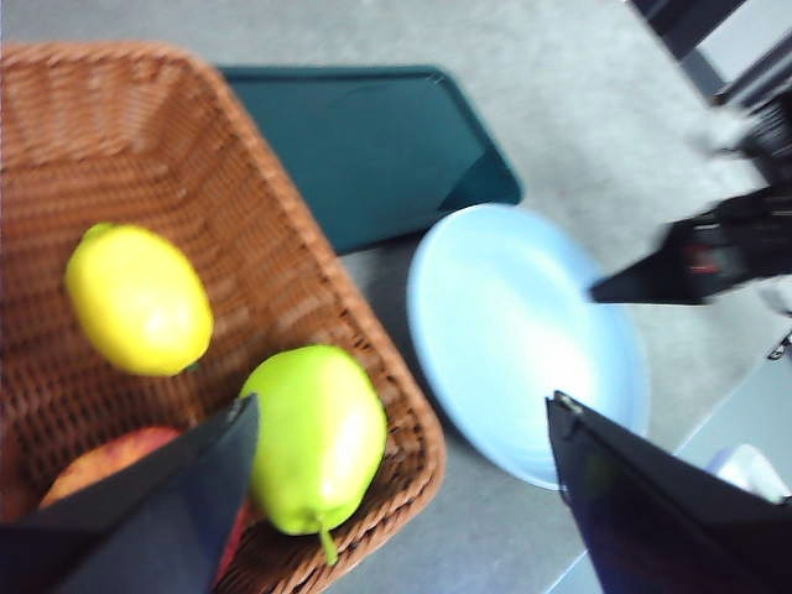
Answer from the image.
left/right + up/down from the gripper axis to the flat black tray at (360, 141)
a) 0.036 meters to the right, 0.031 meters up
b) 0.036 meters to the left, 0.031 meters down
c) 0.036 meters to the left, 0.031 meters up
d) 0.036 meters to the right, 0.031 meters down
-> c)
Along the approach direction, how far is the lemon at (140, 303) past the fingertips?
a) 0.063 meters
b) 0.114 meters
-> b)
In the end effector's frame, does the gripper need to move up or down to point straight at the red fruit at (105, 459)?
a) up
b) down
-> b)
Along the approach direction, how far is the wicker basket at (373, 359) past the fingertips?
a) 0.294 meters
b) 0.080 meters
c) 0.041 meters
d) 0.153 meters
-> d)
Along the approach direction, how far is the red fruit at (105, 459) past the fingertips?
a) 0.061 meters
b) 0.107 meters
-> a)
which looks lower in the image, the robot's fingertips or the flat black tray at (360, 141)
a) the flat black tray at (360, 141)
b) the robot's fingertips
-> b)
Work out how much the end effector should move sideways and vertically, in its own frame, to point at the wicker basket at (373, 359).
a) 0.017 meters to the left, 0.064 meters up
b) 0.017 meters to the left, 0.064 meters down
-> b)
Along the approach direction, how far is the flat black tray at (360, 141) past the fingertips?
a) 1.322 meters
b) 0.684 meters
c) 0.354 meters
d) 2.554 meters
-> c)
